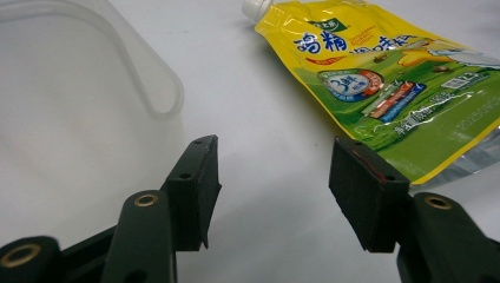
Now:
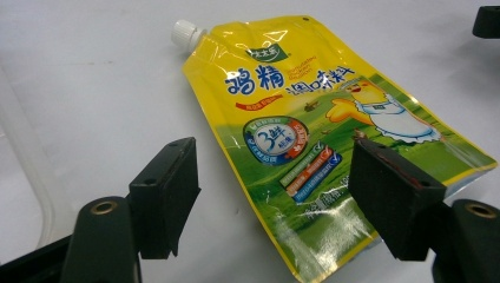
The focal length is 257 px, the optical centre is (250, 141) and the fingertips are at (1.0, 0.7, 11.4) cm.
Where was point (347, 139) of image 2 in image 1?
[427, 73]
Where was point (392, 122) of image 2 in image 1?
[473, 57]
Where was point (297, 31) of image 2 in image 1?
[353, 8]
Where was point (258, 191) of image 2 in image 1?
[343, 118]
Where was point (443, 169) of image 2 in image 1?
out of view
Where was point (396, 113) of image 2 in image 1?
[474, 54]
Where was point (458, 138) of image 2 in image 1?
out of view
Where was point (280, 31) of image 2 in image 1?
[337, 8]
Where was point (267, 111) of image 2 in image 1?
[334, 66]
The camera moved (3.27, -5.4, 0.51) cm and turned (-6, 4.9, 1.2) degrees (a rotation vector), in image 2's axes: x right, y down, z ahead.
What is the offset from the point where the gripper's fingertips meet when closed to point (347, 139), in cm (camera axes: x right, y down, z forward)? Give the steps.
Match in image 1: (427, 73)
Lens distortion: small
With the camera's turn undone = (427, 73) rotated by (6, -4.9, -1.2) degrees = (400, 44)
Disparity in y = 44 - 139 = -95 px
Pixels from centre = 44 - 141 = -97 px
Depth = (focal length * move down - pixels from centre * move ahead) / disparity = (257 * (-5.4) - (-97) * 0.51) / (-95) = (-1387.8 - (-49.47)) / (-95) = -1338.33 / (-95) = 14.1 cm
Right of the camera = (x - centre x) * depth / focal length = (347 - 250) * 14.1 / 257 = 5.3 cm
Down from the camera = (y - centre y) * depth / focal length = (139 - 141) * 14.1 / 257 = -0.1 cm
Offset = (right, down, depth) - fingertips = (5.3, -0.1, 14.1) - (1.0, 0.7, 11.4) = (4.3, -0.8, 2.7) cm
Between the fingers? no
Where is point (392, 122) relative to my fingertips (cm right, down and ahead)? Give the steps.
Match in image 1: (473, 57)
Lens distortion: small
With the camera's turn undone = (473, 57) rotated by (6, -4.9, -1.2) degrees = (443, 29)
Disparity in y = 29 - 122 = -93 px
Pixels from centre = 29 - 141 = -112 px
Depth = (focal length * move down - pixels from centre * move ahead) / disparity = (257 * (-5.4) - (-112) * 0.51) / (-93) = (-1387.8 - (-57.12)) / (-93) = -1330.68 / (-93) = 14.3 cm
Right of the camera = (x - centre x) * depth / focal length = (392 - 250) * 14.3 / 257 = 7.9 cm
Down from the camera = (y - centre y) * depth / focal length = (122 - 141) * 14.3 / 257 = -1.1 cm
Offset = (right, down, depth) - fingertips = (7.9, -1.1, 14.3) - (1.0, 0.7, 11.4) = (6.9, -1.8, 2.9) cm
Between the fingers? no
